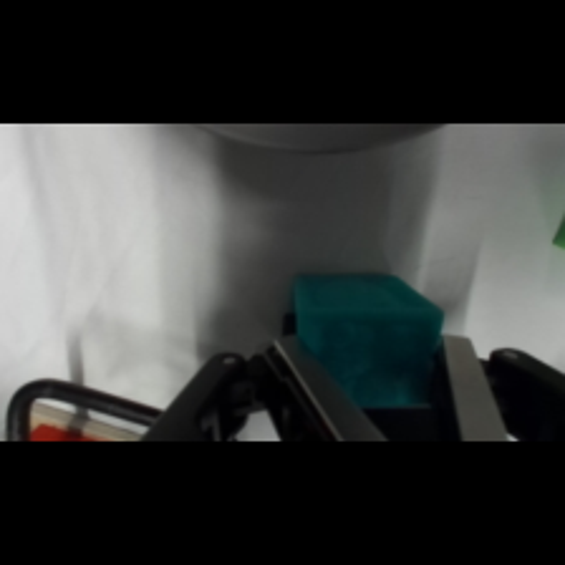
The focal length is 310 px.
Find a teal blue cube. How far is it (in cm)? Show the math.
Position in the image: (379, 339)
Endpoints: (301, 341), (440, 341)
Size in pixels = 440 - 301 = 139 px
Actual size ~ 5.1 cm
Depth = focal length * actual size / size in pixels = 310 * 5.1 / 139 = 11.4 cm
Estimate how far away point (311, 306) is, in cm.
11.5
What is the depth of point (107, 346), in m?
0.17
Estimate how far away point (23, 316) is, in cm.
16.6
